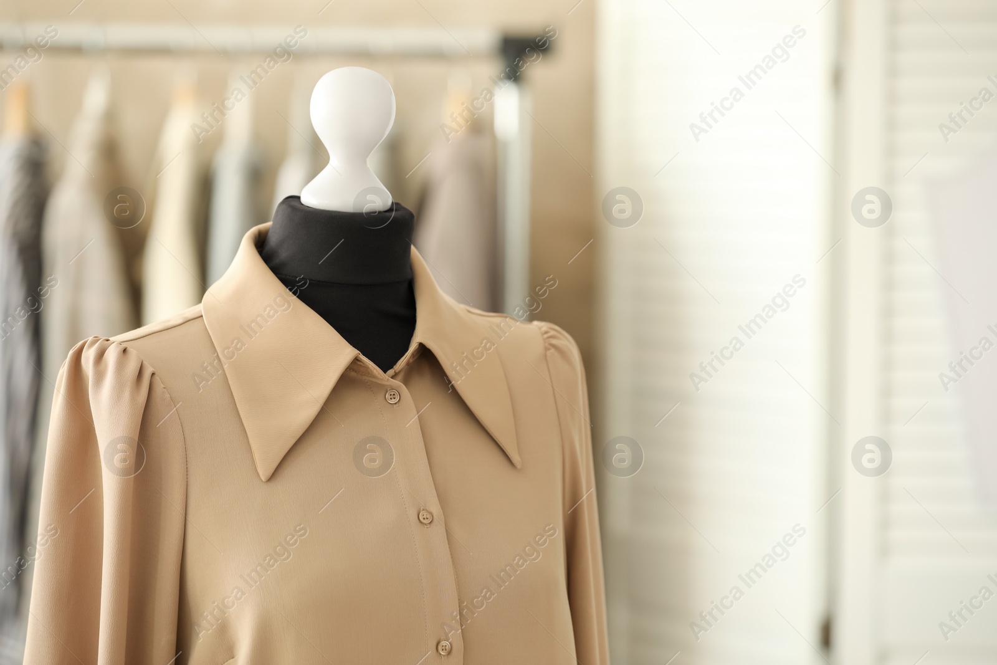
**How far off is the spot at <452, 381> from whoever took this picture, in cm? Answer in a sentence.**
From where the picture was taken, the spot at <452, 381> is about 89.7 cm away.

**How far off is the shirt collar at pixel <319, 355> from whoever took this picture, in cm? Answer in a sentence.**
From where the picture was taken, the shirt collar at pixel <319, 355> is about 86.0 cm away.

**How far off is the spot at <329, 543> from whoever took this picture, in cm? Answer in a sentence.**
From where the picture was taken, the spot at <329, 543> is about 81.6 cm away.

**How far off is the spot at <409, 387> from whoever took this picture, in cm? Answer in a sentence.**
From where the picture was taken, the spot at <409, 387> is about 89.5 cm away.

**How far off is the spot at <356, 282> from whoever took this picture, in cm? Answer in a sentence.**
From where the picture was taken, the spot at <356, 282> is about 89.6 cm away.

